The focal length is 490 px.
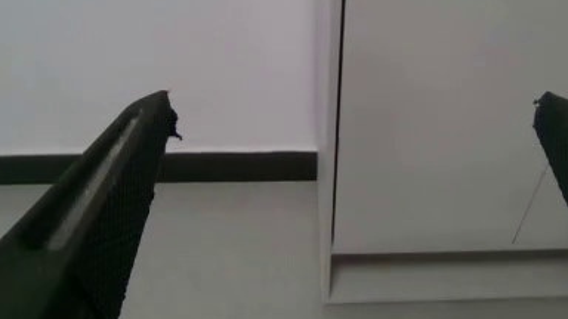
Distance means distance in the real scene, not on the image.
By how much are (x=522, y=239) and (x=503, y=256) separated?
14.3 cm

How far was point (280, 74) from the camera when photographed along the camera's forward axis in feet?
2.237

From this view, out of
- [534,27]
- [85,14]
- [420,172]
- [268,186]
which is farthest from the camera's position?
[268,186]

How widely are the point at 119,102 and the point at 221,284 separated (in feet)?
0.985

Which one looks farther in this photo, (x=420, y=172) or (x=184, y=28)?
(x=184, y=28)

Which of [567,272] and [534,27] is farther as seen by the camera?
[567,272]

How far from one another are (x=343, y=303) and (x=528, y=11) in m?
0.452

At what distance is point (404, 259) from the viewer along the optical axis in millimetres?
696

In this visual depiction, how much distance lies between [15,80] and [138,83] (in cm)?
16.9

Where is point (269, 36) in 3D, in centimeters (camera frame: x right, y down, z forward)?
(-2.2, -16.8, 64.3)

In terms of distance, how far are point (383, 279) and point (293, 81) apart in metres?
0.308

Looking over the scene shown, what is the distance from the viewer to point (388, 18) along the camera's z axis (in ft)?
1.213

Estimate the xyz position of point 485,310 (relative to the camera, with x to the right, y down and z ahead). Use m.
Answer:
(0.280, 0.212, 0.668)

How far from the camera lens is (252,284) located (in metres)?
0.696

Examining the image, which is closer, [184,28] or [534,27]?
[534,27]

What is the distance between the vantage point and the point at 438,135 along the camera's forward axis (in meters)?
0.456

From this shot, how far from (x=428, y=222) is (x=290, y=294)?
23.9 cm

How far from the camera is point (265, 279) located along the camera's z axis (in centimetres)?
70.0

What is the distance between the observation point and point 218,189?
79.7 cm

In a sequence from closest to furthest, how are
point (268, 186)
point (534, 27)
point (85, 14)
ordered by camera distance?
point (534, 27), point (85, 14), point (268, 186)

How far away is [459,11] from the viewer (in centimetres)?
36.6

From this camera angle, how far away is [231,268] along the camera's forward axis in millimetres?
713

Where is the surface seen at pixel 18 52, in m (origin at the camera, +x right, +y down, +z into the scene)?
(-0.361, -0.146, 0.660)
